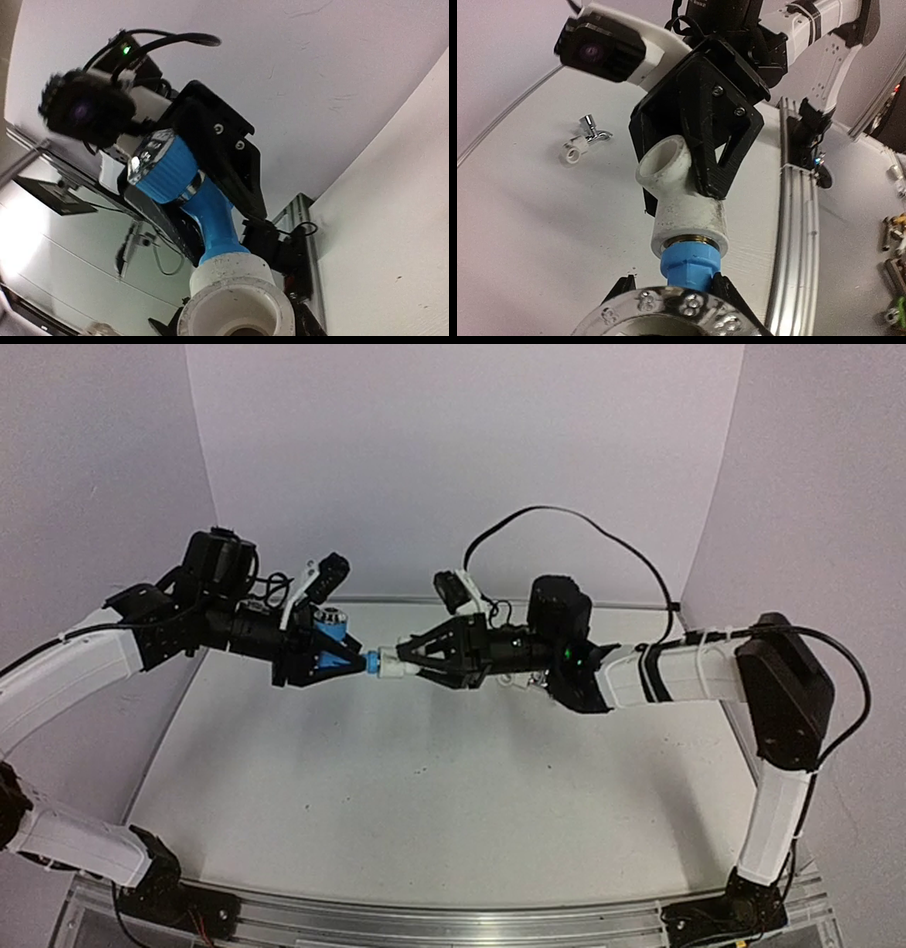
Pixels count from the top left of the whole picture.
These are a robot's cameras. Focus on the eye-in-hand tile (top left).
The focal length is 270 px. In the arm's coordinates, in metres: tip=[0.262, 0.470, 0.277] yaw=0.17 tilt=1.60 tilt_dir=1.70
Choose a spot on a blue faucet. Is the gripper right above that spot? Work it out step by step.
Blue faucet: at (202, 208)
Spot straight below the gripper: (247, 317)
Error right in the picture ≈ 0.002 m
Error up in the picture ≈ 0.058 m
Picture right, in the arm's axes = (cos(yaw), sin(yaw)) = (cos(0.17), sin(0.17)) = (0.986, 0.169)
Picture up, in the arm's axes = (-sin(yaw), cos(yaw)) = (-0.169, 0.986)
Move = error right × picture right + error up × picture up = 0.002 × (0.986, 0.169) + 0.058 × (-0.169, 0.986) = (-0.008, 0.058) m
Goal = tip + move = (0.262, 0.470) + (-0.008, 0.058) = (0.254, 0.528) m
Length of the move = √((-0.008)² + 0.058²) = 0.059 m
Lined up (within 0.02 m)? 0.059 ≥ 0.02, so no
